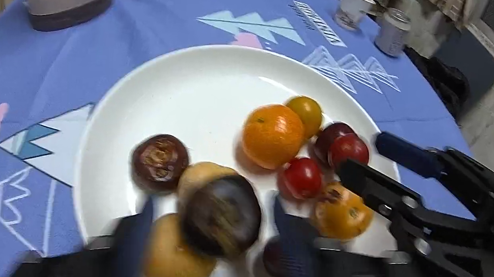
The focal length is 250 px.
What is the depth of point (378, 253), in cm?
13.7
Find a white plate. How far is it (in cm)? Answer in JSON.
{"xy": [198, 94], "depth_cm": 22.6}
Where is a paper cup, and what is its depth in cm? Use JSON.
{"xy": [355, 4], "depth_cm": 37.5}
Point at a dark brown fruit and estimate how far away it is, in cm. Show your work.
Pixel: (158, 162)
Edge pixels: (145, 188), (172, 135)
Size in pixels = √((172 - 145)² + (188 - 135)²) = 59 px
Real size ≈ 4.0 cm
Distance from the camera = focal length · real size / size in pixels = 250 · 4.0 / 59 = 16.9 cm
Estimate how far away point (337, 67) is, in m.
0.32
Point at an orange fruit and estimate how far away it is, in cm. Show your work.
Pixel: (273, 129)
Edge pixels: (257, 165), (287, 106)
Size in pixels = √((287 - 257)² + (165 - 106)²) = 66 px
Real size ≈ 4.7 cm
Distance from the camera = focal length · real size / size in pixels = 250 · 4.7 / 66 = 17.8 cm
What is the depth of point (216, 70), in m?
0.23
